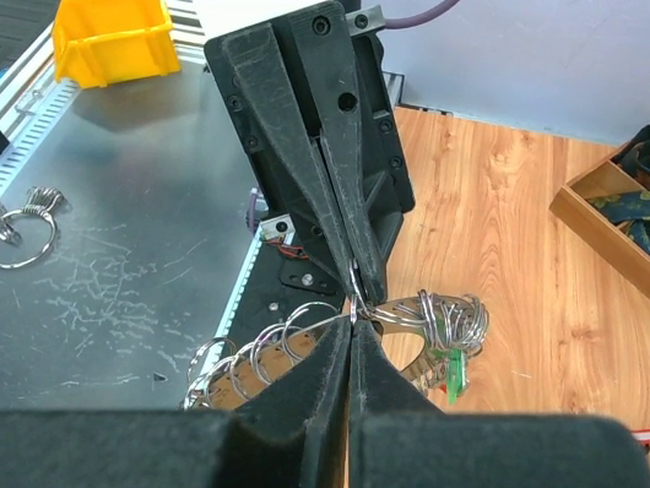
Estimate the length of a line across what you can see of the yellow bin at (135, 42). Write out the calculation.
Physical span ~ 17.7 cm
Opposite edges: (53, 45), (171, 28)
Span in the image = sqrt((171 - 53)**2 + (45 - 28)**2) = 119 px
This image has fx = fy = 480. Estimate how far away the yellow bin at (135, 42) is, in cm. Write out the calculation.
Distance from the camera = focal length * physical span / span in the image = 480 * 17.7 / 119 = 71.4 cm
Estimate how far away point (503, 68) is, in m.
0.72
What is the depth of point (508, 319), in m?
0.56
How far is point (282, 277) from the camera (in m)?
0.57
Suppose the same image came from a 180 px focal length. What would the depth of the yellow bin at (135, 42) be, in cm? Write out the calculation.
Distance from the camera = focal length * physical span / span in the image = 180 * 17.7 / 119 = 26.8 cm
